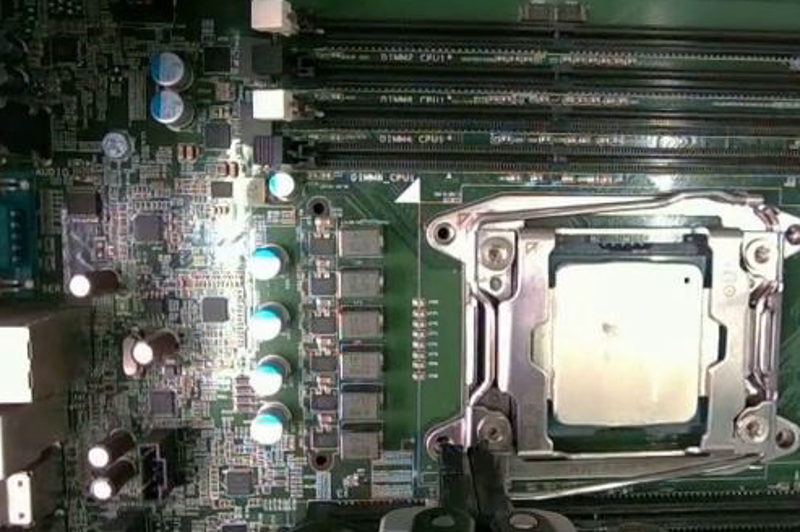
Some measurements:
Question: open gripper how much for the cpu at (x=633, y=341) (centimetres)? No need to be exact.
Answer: 4 cm.

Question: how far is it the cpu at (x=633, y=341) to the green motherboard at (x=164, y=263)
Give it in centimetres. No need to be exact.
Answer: 12 cm.

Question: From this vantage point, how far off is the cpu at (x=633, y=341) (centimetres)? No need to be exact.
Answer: 17 cm.

